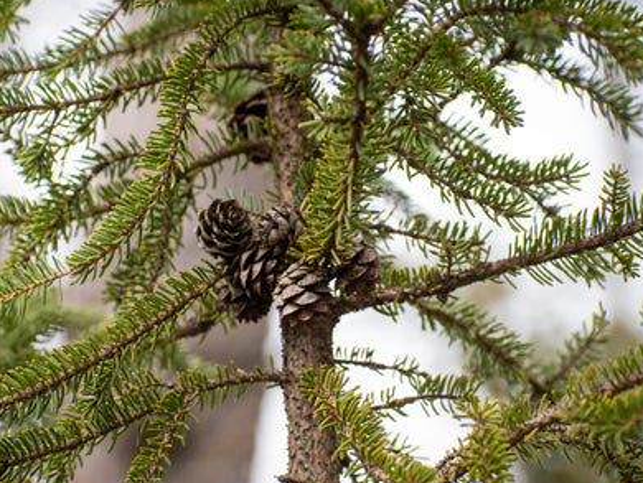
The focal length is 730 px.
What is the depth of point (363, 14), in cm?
23.4
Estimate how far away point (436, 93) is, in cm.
27.9
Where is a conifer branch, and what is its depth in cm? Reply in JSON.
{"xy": [516, 262], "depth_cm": 29.8}
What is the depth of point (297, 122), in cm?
37.7
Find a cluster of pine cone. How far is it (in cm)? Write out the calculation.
Pixel: (271, 264)
Edge pixels: (197, 233), (366, 292)
Size in the image = √((366 - 197)² + (292 - 233)²) = 179 px
True size ≈ 8.0 cm
Distance from the camera = focal length · true size / size in the image = 730 · 8.0 / 179 = 32.6 cm
